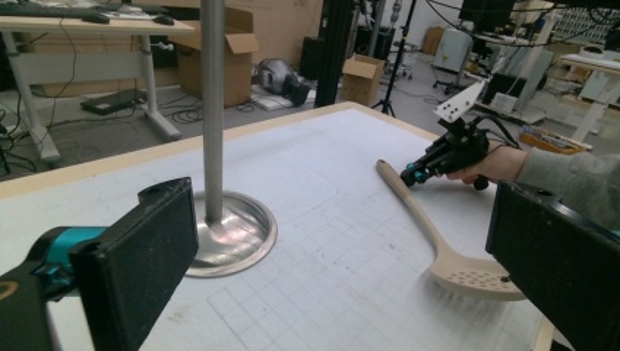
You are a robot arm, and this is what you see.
How far back from the lens is point (x=481, y=217) (metres)?
=> Approximately 0.48 m.
How far back from the lens is point (x=420, y=106) (metres)?
=> Approximately 3.16 m.
How far back from the lens is point (x=379, y=24) (metres)?
=> Approximately 3.37 m.
How far back from the lens is point (x=87, y=84) (metres)?
=> Approximately 2.10 m.
How far back from the lens is point (x=154, y=28) (metres)?
=> Approximately 1.37 m.
How far back from the lens is point (x=377, y=206) (metres)?
=> Approximately 0.46 m.
What is the direct line distance between point (x=377, y=206) and point (x=379, y=24) (metres)?
=> Approximately 3.41 m.
